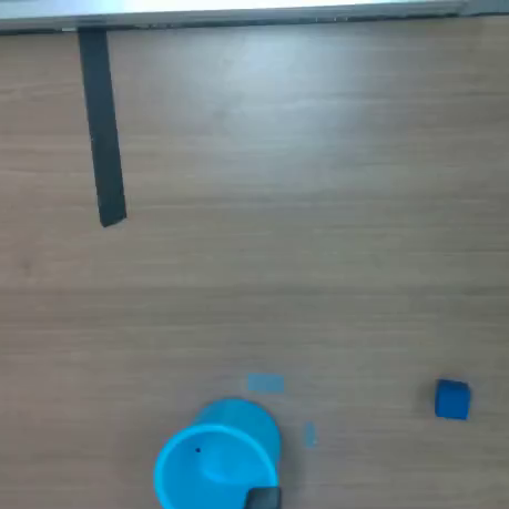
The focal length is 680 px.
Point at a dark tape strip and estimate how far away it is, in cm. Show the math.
Pixel: (101, 129)
Opposite edges: (88, 128), (116, 125)
Size in pixels = sqrt((116 - 88)**2 + (128 - 125)**2) = 28 px
True size ~ 2.3 cm
Depth = focal length * true size / size in pixels = 680 * 2.3 / 28 = 55.9 cm
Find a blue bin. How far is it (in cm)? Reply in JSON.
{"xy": [215, 467], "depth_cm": 61.7}
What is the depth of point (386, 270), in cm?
57.0
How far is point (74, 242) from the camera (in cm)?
58.4
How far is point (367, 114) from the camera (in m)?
0.543
